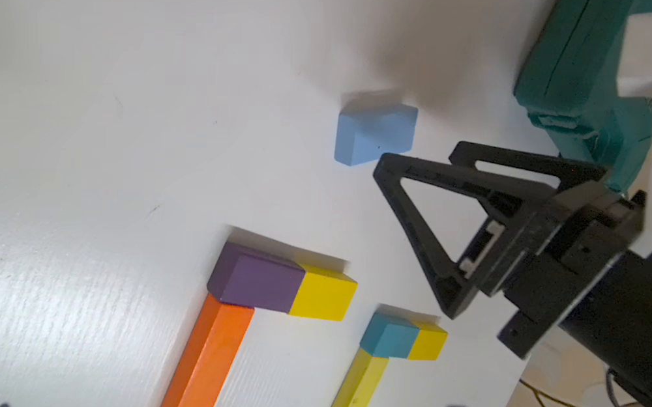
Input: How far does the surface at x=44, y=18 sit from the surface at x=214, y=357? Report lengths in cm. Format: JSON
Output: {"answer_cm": 18.9}
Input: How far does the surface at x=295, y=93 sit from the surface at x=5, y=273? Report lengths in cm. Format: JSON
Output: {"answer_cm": 16.6}
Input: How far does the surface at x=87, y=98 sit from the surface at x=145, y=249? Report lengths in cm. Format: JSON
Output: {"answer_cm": 7.7}
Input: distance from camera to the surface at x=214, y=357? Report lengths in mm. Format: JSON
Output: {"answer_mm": 251}
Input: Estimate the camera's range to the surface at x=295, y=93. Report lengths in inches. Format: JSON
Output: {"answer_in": 9.6}
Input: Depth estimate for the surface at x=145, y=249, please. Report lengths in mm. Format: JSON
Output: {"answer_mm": 207}
